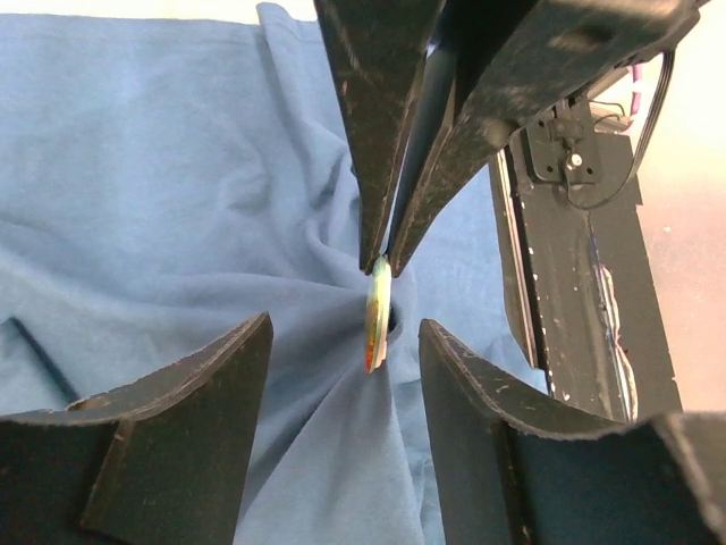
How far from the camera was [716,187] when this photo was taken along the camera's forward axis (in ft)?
1.358

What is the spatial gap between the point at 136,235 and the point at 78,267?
3.6cm

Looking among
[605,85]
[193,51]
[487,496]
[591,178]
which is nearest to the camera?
[487,496]

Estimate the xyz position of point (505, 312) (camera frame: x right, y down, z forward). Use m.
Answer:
(0.105, 0.027, 0.322)

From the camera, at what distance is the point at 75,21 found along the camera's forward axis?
0.937 feet

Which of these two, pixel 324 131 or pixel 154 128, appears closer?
pixel 154 128

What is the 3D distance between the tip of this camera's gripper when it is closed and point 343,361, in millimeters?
50

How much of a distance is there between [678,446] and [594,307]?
1.157ft

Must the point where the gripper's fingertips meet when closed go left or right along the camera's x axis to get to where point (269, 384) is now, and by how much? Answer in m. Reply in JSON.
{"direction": "left", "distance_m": 0.037}

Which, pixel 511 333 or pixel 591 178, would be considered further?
pixel 591 178

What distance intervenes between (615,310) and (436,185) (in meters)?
0.298

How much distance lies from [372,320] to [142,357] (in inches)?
6.54

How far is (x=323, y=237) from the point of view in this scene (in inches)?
11.75

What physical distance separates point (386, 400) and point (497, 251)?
19.6cm

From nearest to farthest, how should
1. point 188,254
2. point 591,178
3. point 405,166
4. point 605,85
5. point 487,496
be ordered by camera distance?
point 487,496
point 405,166
point 188,254
point 591,178
point 605,85

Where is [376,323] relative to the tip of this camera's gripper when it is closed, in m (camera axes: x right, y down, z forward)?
(0.011, -0.002, -0.002)

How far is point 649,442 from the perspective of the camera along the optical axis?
36 millimetres

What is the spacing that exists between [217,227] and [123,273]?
2.37 inches

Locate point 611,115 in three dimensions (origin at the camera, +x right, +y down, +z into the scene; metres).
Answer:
(0.228, -0.146, 0.400)

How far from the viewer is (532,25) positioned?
0.068 meters

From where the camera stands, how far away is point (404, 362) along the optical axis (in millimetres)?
234

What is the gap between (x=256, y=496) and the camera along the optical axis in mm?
188

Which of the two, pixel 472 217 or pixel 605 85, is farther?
pixel 605 85

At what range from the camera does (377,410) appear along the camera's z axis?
0.176 meters

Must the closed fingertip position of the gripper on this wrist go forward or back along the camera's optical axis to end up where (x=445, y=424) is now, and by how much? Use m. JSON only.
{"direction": "back", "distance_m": 0.046}

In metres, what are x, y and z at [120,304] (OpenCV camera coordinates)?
(-0.139, 0.017, 0.254)

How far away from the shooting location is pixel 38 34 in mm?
276
